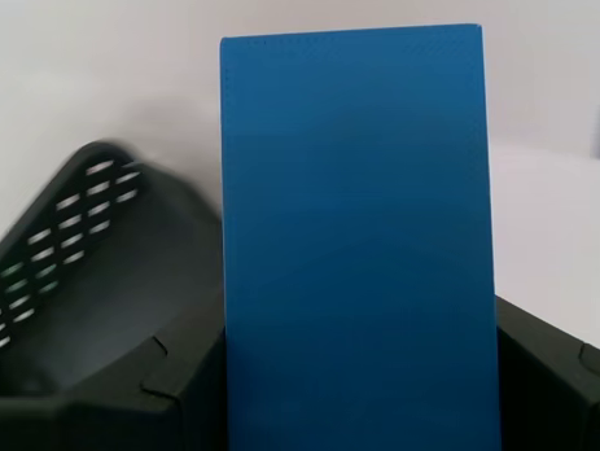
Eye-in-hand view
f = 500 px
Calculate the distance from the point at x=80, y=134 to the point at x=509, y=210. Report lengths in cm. 24.4 centimeters
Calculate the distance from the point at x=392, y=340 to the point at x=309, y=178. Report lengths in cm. 2.7 centimeters
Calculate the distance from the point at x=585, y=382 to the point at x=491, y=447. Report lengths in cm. 1.9 centimeters
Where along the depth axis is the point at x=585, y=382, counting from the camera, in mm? 62 millimeters
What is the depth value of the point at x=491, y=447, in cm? 7.4 centimeters
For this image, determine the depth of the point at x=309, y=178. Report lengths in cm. 7.7 centimeters
